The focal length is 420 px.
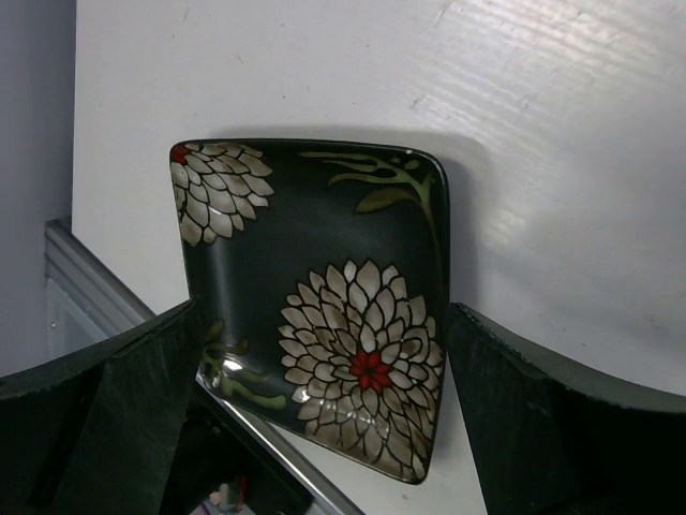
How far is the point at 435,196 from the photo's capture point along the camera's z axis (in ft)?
0.616

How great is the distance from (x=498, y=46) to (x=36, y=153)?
1.403 feet

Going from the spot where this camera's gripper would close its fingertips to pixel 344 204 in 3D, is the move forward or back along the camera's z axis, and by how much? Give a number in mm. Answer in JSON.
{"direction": "forward", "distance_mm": 80}

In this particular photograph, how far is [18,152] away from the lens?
39.0 cm

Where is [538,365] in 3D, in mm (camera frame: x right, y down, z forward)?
(42, 22, 88)

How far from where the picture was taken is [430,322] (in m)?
0.215

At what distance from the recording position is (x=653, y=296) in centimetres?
17.3

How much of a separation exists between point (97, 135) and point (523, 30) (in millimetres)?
344

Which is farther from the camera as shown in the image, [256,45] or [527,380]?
[256,45]

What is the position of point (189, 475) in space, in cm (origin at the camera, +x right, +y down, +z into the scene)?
(-12.0, 16.9, 32.7)

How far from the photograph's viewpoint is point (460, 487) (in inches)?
10.09

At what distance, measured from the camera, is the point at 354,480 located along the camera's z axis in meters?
0.307

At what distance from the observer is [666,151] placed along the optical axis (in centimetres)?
15.7

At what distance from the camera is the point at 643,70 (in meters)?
0.154

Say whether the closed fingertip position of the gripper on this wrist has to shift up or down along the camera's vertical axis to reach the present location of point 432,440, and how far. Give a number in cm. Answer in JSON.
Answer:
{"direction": "down", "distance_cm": 7.9}

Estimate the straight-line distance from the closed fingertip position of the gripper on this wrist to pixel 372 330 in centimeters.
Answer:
10.3

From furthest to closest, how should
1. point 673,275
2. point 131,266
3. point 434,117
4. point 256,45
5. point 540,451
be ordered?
point 131,266
point 256,45
point 434,117
point 673,275
point 540,451

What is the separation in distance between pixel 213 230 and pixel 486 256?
0.581ft

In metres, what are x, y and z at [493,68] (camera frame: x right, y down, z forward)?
(0.066, -0.084, 0.181)

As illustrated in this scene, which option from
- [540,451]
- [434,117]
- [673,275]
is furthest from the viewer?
[434,117]

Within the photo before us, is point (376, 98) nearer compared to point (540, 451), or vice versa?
point (540, 451)

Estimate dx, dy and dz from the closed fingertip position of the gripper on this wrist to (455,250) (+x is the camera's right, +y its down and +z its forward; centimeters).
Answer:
(6.4, -2.3, 6.5)

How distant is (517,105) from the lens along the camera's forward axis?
0.180 metres

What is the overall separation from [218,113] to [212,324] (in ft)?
0.488

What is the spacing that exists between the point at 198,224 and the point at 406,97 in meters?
0.164

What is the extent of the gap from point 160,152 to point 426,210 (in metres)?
0.225

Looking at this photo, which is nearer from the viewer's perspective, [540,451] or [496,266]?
[540,451]
